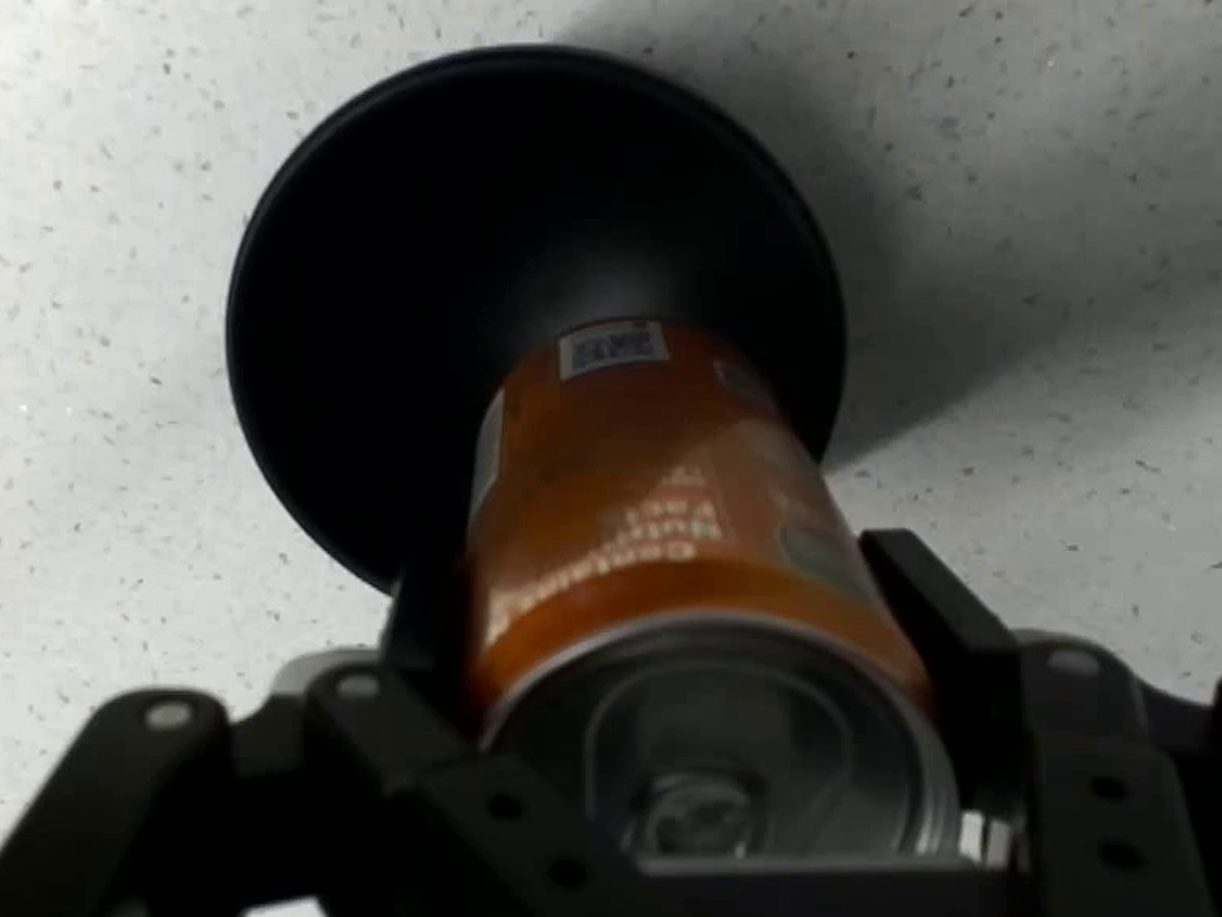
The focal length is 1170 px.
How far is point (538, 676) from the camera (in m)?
0.127
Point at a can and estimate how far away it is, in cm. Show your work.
Position in the image: (698, 682)
Edge pixels: (469, 597), (872, 582)
Span in the image = sqrt((872 - 469)^2 + (597 - 582)^2) = 403 px
Physical span: about 4.7 cm
Depth = focal length * physical span / span in the image = 1170 * 4.7 / 403 = 13.6 cm
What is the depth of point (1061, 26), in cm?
24.1
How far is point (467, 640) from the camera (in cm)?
14.1
